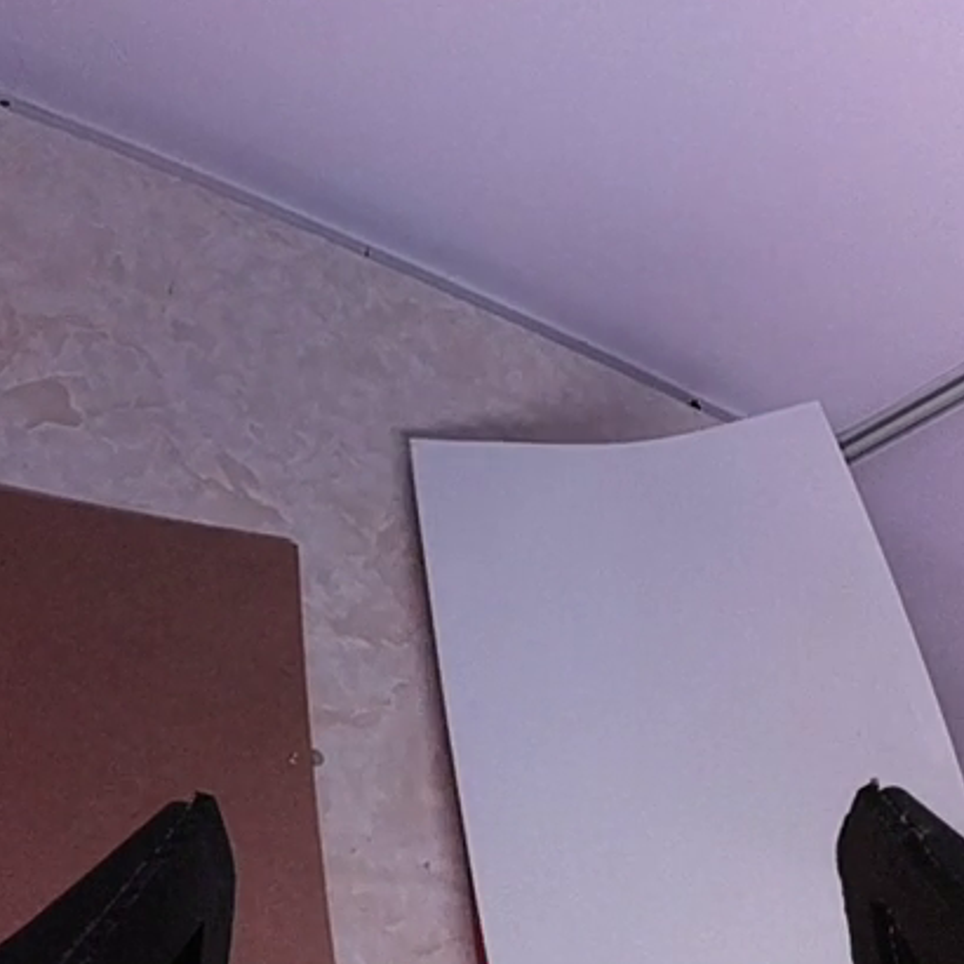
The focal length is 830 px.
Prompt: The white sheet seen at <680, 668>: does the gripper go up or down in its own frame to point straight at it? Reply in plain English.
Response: For pointing at the white sheet seen at <680, 668>, the required vertical shift in the gripper's frame is down.

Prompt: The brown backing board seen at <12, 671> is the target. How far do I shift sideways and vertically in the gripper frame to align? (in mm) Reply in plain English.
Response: The alignment correction needed for the brown backing board seen at <12, 671> in gripper coordinates is 222 mm left and 137 mm down.

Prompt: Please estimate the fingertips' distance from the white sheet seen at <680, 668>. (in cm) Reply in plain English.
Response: The white sheet seen at <680, 668> is located 41.1 cm from the end effector's fingertips.

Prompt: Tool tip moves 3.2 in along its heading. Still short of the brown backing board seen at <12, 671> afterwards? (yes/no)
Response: Yes.

